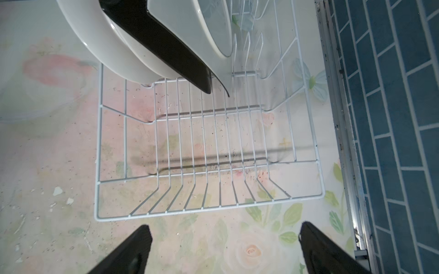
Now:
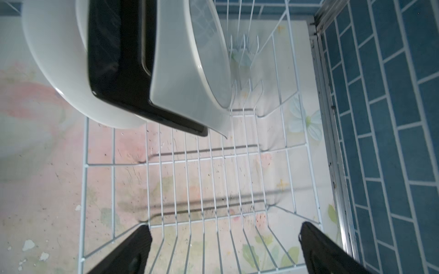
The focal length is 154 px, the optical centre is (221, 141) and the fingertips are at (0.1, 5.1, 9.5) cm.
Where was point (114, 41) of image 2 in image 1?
out of view
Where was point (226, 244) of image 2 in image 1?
[228, 197]
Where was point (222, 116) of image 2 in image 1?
[223, 63]
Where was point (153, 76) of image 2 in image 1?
out of view
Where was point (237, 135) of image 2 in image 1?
[239, 97]
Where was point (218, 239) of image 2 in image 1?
[221, 192]
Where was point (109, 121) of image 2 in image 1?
[120, 71]
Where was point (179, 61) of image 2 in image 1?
out of view
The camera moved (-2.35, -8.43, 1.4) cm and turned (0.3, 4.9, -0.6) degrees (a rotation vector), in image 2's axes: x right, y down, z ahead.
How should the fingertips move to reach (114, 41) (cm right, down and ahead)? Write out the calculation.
Match in image 1: out of view, so can't triangulate
Estimated depth ≈ 13.7 cm
Right of the camera ≈ -9.5 cm
Down from the camera ≈ -8.4 cm
From the fingertips = (right, down, depth) - fingertips = (-9.5, -8.4, 13.7) - (0.1, 5.1, 9.5) = (-9.6, -13.5, 4.2) cm
Would the fingertips close on that exact spot? no
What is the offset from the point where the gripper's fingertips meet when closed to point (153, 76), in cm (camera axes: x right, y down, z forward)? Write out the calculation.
Match in image 1: out of view, so can't triangulate
Estimated depth ≈ 12.2 cm
Right of the camera ≈ -5.4 cm
Down from the camera ≈ -4.8 cm
From the fingertips = (right, down, depth) - fingertips = (-5.4, -4.8, 12.2) - (0.1, 5.1, 9.5) = (-5.5, -9.9, 2.7) cm
Would the fingertips close on that exact spot? no
